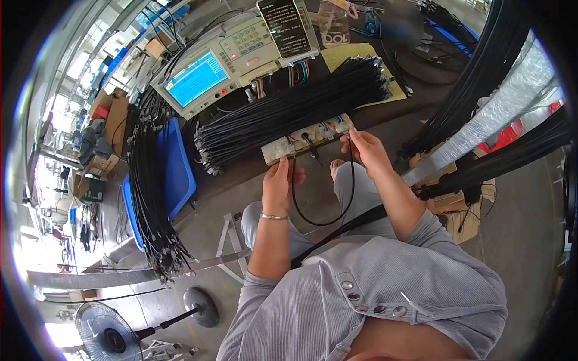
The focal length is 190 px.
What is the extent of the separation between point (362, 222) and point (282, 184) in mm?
300

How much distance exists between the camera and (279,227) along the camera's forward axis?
391mm

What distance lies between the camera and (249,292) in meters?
0.33

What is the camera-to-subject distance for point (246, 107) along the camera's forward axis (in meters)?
0.40

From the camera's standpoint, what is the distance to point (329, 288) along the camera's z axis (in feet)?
0.75

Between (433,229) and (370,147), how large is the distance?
8.90 inches

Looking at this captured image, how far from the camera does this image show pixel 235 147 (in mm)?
441

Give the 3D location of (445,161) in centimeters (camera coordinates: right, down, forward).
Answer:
(32.7, -5.6, 30.0)

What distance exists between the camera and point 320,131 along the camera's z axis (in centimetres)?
42.1

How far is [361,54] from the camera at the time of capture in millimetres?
446

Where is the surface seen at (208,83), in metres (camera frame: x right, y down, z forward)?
(-0.224, -0.270, 0.388)

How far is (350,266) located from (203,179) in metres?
0.45

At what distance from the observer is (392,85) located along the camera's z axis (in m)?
0.39

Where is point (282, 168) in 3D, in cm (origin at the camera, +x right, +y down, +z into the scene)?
(-2.5, -4.2, 40.6)

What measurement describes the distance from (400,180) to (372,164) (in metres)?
0.07

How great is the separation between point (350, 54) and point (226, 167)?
0.51m

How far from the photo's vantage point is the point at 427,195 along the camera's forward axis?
472mm

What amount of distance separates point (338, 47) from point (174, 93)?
1.656ft
